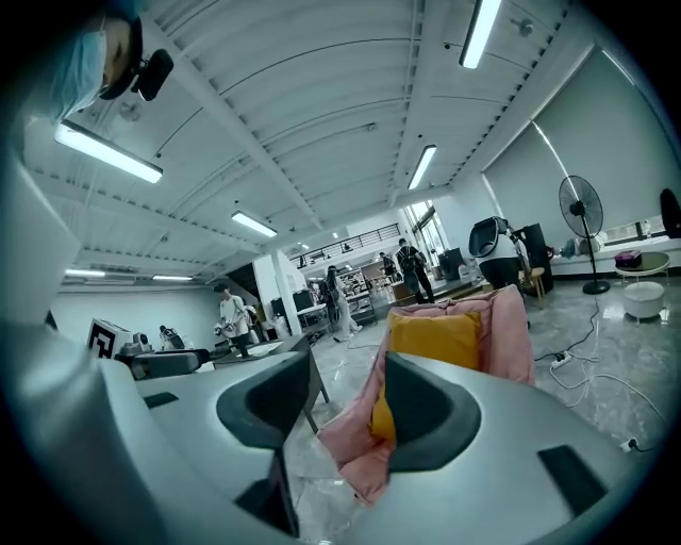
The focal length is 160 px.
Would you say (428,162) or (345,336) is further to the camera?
(345,336)

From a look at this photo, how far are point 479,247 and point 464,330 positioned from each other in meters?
1.188

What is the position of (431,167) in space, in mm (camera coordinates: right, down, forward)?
(1902, -2297, 2875)

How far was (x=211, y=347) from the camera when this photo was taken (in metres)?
3.812

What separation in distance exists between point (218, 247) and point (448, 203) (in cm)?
650.2

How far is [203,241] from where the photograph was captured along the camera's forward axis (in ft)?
9.319

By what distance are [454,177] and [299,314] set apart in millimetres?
5614

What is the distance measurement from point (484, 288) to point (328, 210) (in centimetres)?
348.5

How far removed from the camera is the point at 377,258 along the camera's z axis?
574.9 centimetres

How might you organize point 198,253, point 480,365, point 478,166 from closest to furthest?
1. point 480,365
2. point 478,166
3. point 198,253

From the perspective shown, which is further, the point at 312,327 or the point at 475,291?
the point at 312,327

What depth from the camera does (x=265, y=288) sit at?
4.417 metres

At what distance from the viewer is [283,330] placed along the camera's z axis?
13.007 feet

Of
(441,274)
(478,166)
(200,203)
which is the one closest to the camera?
(200,203)

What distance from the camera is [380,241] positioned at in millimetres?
5581

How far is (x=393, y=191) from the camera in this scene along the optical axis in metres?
3.339

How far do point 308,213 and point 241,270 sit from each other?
311.2 cm

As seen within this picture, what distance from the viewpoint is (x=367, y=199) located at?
3678 mm

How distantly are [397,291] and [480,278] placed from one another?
1.995 meters

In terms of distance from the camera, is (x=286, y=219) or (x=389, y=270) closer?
(x=286, y=219)

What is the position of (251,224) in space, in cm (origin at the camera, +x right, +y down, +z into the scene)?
(-160.1, -85.2, 250.3)

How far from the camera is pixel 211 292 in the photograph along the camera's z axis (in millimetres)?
4441

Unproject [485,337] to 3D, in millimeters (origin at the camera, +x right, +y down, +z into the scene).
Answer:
(569, 260, 495)
